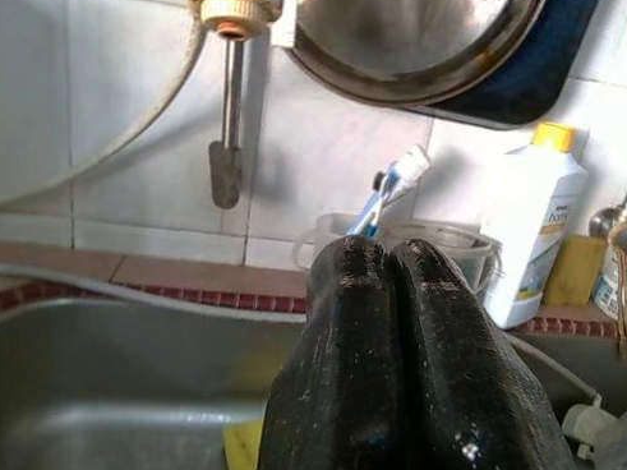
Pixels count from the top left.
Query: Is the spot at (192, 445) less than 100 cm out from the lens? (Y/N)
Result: Y
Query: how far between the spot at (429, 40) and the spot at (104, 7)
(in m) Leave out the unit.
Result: 0.311
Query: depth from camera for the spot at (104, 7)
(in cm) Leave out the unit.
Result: 49.7
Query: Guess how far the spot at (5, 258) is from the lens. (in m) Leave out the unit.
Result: 0.550
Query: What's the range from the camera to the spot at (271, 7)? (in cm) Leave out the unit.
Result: 32.6
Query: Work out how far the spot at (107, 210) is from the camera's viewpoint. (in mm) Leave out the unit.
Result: 579
